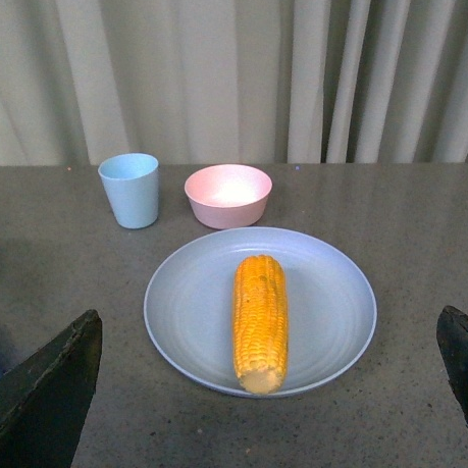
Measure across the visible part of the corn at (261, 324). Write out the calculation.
Physical size ≈ 4.6 cm
Edge pixels: (232, 324), (288, 324)
Apparent size = 288 - 232 = 56 px
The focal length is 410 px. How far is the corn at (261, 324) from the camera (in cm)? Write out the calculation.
Distance from the camera = focal length * physical size / apparent size = 410 * 4.6 / 56 = 33.7 cm
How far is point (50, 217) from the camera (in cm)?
58.0
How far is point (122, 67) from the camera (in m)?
0.635
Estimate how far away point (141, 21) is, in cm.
60.7
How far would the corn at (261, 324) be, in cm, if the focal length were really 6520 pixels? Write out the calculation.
Distance from the camera = focal length * physical size / apparent size = 6520 * 4.6 / 56 = 535.6 cm
